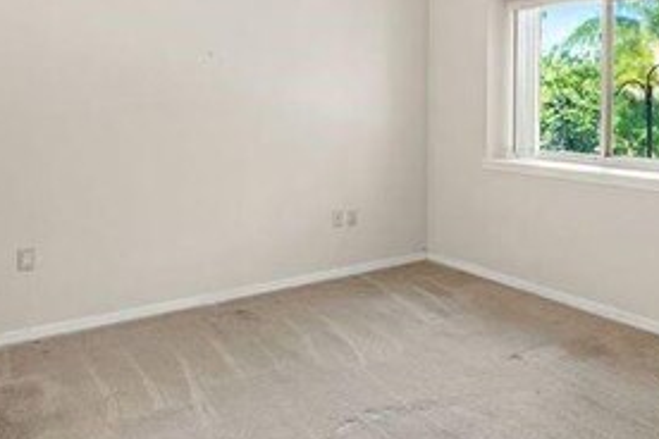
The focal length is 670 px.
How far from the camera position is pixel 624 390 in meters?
2.89

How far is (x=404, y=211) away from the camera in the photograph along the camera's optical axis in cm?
504

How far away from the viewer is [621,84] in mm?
3795

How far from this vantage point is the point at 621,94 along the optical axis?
381cm

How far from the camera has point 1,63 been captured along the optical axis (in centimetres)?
354

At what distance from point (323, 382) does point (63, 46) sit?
7.20ft

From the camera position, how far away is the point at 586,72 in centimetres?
406

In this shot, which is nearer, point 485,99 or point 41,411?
point 41,411

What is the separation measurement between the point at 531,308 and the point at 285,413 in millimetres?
1768

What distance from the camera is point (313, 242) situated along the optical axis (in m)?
4.66

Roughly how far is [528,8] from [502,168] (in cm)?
113

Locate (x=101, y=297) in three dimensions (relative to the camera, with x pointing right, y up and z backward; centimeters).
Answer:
(-121, -39, -400)

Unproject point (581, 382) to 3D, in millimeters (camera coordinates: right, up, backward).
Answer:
(1137, -719, -2999)

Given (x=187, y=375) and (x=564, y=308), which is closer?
(x=187, y=375)

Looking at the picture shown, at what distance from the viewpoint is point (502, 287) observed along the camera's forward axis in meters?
4.43

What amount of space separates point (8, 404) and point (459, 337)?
2.05 metres

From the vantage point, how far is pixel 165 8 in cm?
389

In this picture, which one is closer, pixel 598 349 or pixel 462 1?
pixel 598 349

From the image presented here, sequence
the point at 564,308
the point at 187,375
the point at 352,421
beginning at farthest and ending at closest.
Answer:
1. the point at 564,308
2. the point at 187,375
3. the point at 352,421

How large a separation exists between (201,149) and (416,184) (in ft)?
5.59

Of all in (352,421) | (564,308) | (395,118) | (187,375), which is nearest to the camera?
(352,421)

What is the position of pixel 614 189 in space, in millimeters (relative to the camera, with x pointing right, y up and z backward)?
(1635, 169, -3648)

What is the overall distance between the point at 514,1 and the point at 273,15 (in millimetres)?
1649
